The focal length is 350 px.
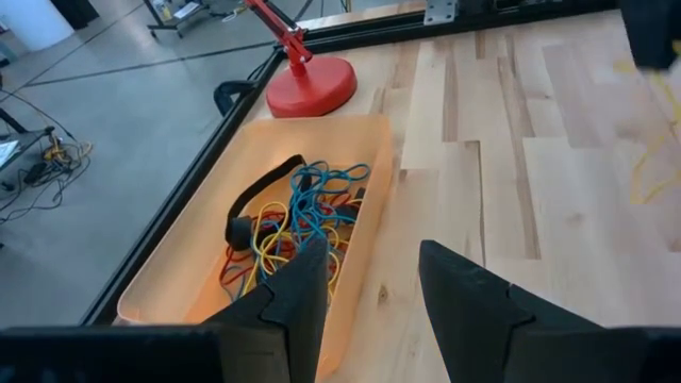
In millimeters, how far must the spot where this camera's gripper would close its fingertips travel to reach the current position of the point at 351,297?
185

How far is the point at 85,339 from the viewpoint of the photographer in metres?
0.035

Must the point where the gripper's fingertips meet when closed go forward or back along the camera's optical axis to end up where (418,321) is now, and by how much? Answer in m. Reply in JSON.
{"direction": "forward", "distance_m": 0.165}

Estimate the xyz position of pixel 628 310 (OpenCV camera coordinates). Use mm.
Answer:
(202, 82, 242)

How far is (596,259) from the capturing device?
0.891 ft

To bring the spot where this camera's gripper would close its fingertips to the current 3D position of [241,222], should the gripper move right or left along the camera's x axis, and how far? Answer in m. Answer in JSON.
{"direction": "left", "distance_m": 0.116}

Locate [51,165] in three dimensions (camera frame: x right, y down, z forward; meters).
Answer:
(-2.159, -0.217, 2.520)

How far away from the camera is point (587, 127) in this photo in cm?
36.5

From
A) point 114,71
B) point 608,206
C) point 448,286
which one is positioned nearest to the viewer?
point 448,286

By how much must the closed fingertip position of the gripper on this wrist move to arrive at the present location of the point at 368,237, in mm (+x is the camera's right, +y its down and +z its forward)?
(13, 21, 210)

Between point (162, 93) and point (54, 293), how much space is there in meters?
1.826

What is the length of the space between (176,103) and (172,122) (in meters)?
0.294

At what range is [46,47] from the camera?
4707 millimetres

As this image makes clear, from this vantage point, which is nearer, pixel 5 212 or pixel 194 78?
pixel 5 212

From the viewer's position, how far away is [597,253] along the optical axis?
274mm

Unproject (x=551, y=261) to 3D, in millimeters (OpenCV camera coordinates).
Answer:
(170, 54, 279)

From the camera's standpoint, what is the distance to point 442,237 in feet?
1.055

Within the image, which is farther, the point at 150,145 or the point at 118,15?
the point at 118,15

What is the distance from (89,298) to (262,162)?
1634 mm

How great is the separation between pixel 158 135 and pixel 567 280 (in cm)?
267.6

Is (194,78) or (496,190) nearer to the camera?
(496,190)

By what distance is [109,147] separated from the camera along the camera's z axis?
2.504 metres

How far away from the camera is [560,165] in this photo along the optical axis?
1.118ft

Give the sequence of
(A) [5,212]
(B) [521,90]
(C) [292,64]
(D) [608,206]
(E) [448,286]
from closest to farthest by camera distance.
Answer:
(E) [448,286]
(D) [608,206]
(B) [521,90]
(C) [292,64]
(A) [5,212]

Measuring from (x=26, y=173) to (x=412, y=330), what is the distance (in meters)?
3.316

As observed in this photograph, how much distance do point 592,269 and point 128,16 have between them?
6.258m

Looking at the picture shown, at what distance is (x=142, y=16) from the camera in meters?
4.696
